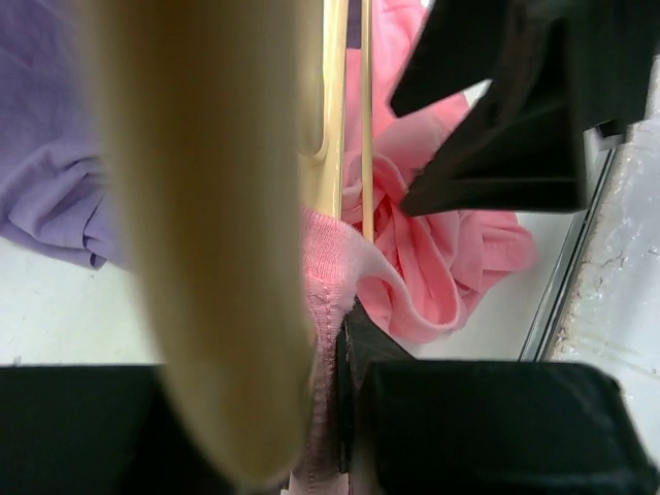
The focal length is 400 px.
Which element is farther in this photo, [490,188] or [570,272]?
[570,272]

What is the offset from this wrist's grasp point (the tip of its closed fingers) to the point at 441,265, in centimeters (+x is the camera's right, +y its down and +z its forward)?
(7.5, -0.8, 10.6)

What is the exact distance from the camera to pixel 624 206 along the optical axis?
1.106ft

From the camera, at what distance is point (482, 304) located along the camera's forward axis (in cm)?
33.0

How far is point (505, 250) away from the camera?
1.019ft

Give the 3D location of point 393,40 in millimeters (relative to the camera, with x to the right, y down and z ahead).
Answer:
(48, -168, 317)

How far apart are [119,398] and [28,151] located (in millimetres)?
380

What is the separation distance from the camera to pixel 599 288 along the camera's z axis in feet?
1.077

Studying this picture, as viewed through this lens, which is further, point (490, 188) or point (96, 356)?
point (96, 356)

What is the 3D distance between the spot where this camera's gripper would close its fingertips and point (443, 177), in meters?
0.073

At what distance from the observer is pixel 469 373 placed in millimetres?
34

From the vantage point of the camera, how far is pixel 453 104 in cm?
30.6

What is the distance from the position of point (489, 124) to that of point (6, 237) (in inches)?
14.24

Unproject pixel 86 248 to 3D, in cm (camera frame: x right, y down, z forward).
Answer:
(-19.5, -0.4, 31.5)

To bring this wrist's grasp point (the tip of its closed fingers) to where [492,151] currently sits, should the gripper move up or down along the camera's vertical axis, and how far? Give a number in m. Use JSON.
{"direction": "up", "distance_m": 0.055}

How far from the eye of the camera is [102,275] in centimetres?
32.8

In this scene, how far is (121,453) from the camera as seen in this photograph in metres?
0.030

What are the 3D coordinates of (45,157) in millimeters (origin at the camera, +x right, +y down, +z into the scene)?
(-216, -72, 299)

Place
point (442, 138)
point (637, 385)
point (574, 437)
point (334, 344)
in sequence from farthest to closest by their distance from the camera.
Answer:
point (637, 385)
point (442, 138)
point (334, 344)
point (574, 437)

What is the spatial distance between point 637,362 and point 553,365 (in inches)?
14.72

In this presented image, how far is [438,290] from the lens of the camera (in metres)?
0.261

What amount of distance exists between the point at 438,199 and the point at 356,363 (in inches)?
4.86

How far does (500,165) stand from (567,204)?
32 millimetres

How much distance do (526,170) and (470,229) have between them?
139mm

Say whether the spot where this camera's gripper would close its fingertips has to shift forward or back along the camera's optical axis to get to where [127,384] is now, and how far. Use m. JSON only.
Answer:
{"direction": "back", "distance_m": 0.116}

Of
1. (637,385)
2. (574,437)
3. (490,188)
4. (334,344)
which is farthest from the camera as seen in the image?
(637,385)

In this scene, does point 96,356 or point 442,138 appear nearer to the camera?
point 442,138
